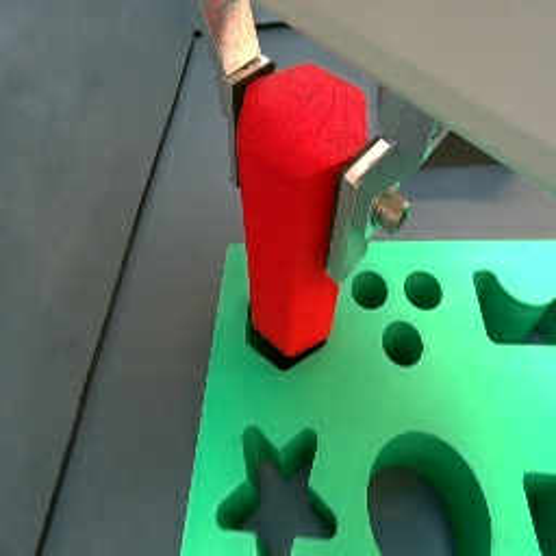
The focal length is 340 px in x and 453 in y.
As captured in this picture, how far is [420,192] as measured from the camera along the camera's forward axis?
0.31m

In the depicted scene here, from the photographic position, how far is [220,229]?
0.31m

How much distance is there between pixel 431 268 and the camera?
210mm

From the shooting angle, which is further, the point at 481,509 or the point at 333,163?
the point at 481,509

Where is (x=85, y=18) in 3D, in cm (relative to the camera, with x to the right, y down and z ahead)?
(-19.4, -20.6, 35.2)

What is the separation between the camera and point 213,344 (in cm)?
20.3

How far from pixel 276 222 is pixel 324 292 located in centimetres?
4.2

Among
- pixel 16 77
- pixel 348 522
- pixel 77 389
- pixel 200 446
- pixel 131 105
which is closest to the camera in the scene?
pixel 348 522

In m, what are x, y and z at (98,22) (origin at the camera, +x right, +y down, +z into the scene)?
(-0.186, -0.209, 0.363)

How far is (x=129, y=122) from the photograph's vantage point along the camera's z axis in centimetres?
35.3

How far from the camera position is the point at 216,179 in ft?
1.13

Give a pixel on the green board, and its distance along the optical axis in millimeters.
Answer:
(489,446), 161 millimeters

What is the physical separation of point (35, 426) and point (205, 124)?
27.8 cm

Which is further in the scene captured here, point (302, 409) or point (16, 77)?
point (16, 77)

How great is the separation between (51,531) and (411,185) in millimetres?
338

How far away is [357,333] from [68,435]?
0.20 metres

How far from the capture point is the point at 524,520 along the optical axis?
0.15m

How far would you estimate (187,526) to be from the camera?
0.523ft
